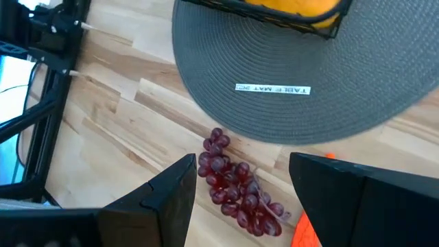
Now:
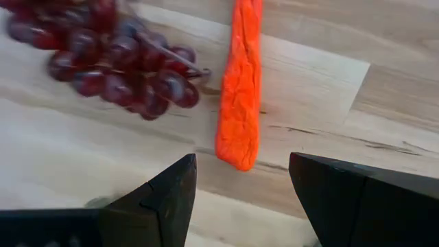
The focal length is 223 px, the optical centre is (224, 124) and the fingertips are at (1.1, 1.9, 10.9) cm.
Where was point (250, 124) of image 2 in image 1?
out of view
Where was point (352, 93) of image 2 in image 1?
out of view
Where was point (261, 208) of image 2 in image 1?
out of view
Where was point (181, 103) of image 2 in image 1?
[271, 235]
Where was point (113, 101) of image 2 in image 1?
[239, 223]
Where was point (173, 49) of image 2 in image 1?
[272, 207]
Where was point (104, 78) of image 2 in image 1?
[238, 211]
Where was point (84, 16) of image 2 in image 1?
[233, 176]
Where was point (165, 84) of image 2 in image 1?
[266, 226]
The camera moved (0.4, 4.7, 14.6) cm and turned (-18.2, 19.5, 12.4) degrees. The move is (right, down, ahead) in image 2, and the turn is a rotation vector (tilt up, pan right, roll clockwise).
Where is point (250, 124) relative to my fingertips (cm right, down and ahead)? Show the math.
In image 1: out of view, so can't triangulate
Depth ≈ 14.1 cm
Right of the camera = (x - centre x) × depth / focal length = (250 - 224) × 14.1 / 223 = 1.6 cm
Down from the camera = (y - centre y) × depth / focal length = (124 - 124) × 14.1 / 223 = 0.0 cm
From the fingertips = (right, down, depth) - fingertips = (1.6, 0.0, 14.1) - (1.1, 1.9, 10.9) = (0.5, -1.9, 3.2) cm
Between the fingers? no
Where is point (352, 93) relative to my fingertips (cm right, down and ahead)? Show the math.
In image 1: out of view, so can't triangulate
Depth ≈ 15.1 cm
Right of the camera = (x - centre x) × depth / focal length = (352 - 224) × 15.1 / 223 = 8.7 cm
Down from the camera = (y - centre y) × depth / focal length = (93 - 124) × 15.1 / 223 = -2.1 cm
From the fingertips = (right, down, depth) - fingertips = (8.7, -2.1, 15.1) - (1.1, 1.9, 10.9) = (7.6, -4.0, 4.2) cm
Between the fingers? no
